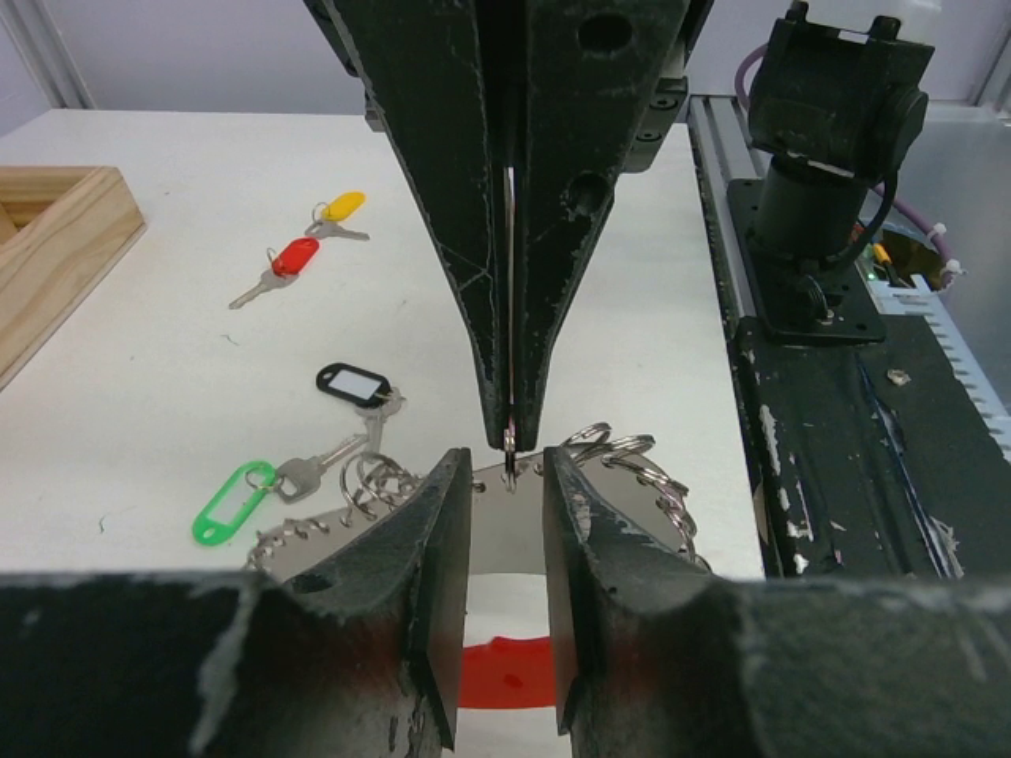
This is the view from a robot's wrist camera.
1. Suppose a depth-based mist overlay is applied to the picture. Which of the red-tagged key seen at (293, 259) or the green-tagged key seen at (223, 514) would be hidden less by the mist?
The green-tagged key.
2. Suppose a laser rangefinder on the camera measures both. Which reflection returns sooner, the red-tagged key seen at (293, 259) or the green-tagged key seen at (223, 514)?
The green-tagged key.
